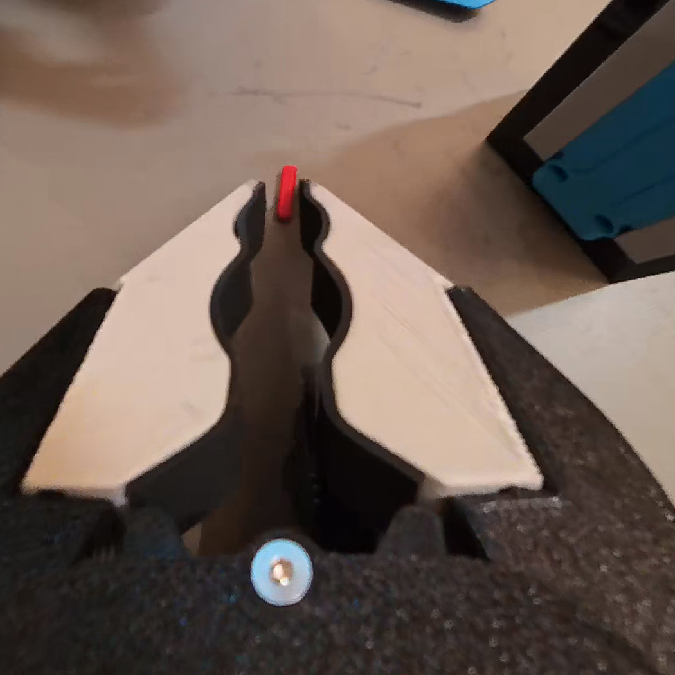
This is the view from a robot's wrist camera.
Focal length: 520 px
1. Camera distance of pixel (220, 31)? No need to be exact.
~15 centimeters
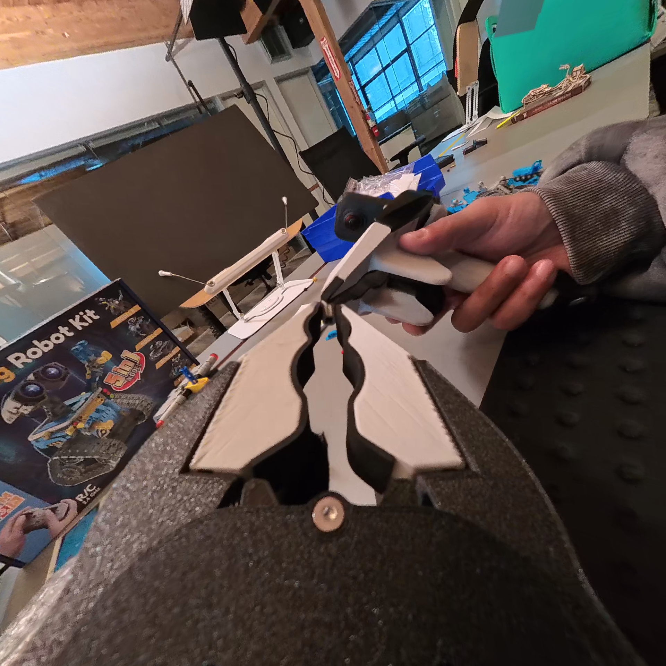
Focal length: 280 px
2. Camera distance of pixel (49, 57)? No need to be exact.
~279 centimeters
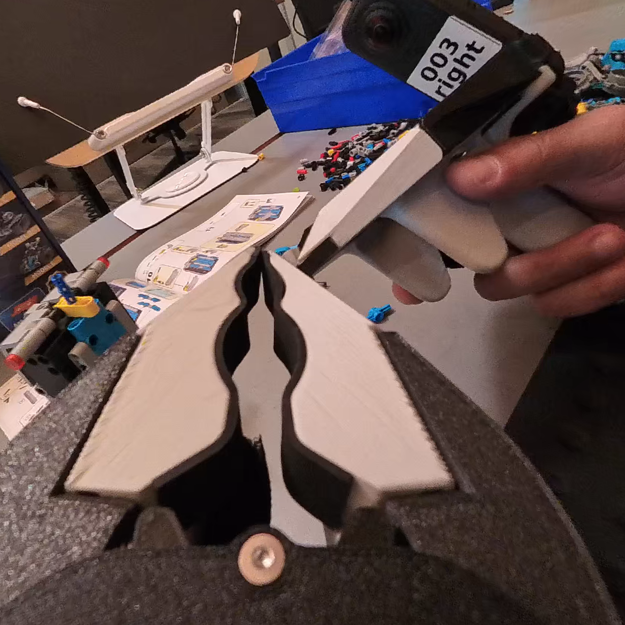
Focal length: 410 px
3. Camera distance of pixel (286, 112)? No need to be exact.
~66 centimeters
